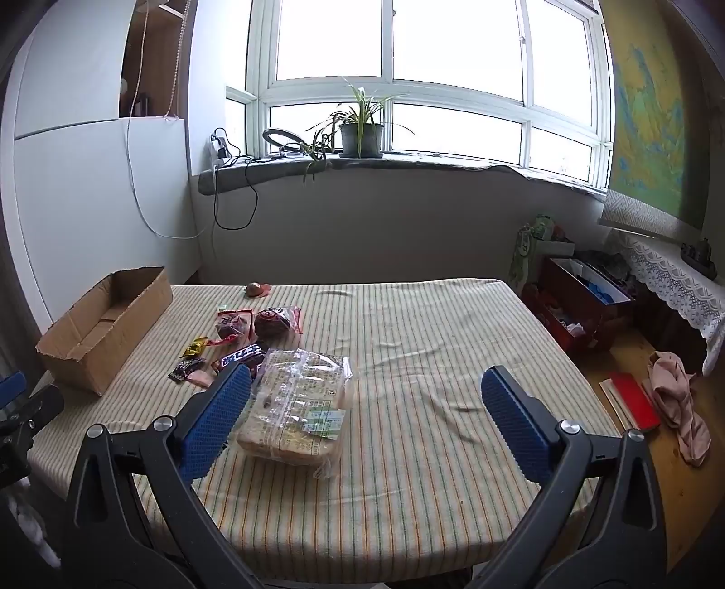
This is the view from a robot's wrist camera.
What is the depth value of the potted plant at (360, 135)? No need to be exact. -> ~0.73 m
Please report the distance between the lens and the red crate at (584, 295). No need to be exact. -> ~0.60 m
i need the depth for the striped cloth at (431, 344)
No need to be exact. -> ~0.35 m
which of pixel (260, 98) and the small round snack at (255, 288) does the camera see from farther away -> pixel (260, 98)
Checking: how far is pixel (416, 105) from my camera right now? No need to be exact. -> ~1.31 m
